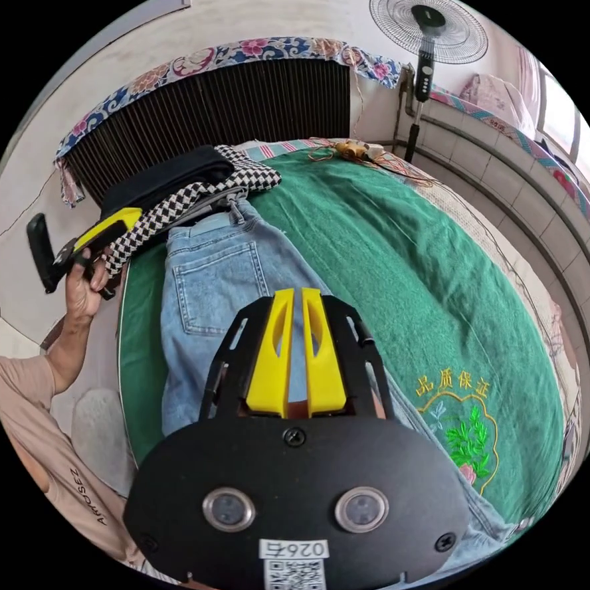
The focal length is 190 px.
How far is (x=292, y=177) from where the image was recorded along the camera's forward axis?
51.4 centimetres

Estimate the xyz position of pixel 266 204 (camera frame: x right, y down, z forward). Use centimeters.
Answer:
(-7.6, -23.0, 44.5)

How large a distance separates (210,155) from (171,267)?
0.316 metres

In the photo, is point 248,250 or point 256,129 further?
point 256,129

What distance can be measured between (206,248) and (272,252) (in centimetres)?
12.5

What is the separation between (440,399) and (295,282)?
10.60 inches

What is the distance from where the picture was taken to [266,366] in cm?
7.3

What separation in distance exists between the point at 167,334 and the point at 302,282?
0.213m

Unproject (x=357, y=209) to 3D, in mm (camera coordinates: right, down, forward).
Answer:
(148, -203, 402)

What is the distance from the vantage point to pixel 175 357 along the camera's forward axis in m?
0.212

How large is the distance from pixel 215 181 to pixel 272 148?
0.506m

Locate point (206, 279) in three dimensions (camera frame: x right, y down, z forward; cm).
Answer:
(-14.6, -2.5, 28.6)

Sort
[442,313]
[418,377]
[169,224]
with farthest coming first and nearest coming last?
1. [169,224]
2. [442,313]
3. [418,377]

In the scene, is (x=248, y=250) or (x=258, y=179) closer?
(x=248, y=250)

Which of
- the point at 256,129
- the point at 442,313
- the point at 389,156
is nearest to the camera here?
the point at 442,313

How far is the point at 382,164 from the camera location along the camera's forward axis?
0.492 meters

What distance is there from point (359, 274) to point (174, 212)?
414 millimetres

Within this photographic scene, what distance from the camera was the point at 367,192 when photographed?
0.419m

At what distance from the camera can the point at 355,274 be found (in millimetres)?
298

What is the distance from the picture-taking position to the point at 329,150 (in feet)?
1.928

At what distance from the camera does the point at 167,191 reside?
0.326 metres

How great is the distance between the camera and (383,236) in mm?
350

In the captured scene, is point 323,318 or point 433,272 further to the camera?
point 433,272
